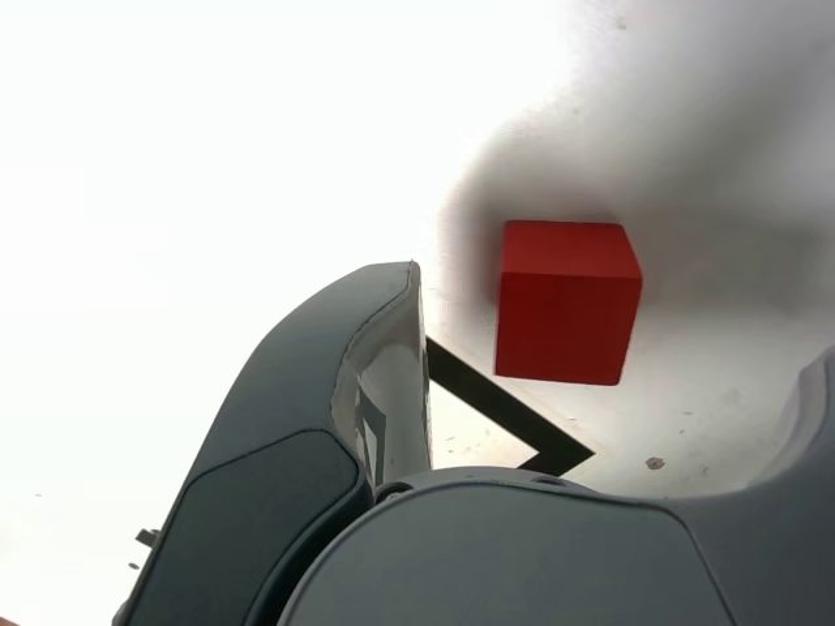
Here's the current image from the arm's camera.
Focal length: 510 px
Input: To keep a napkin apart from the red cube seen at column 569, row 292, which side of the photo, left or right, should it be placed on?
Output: left
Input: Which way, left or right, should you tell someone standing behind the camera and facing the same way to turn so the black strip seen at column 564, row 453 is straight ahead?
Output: right
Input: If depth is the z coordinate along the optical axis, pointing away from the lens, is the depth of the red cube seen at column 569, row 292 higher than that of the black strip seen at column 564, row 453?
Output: no
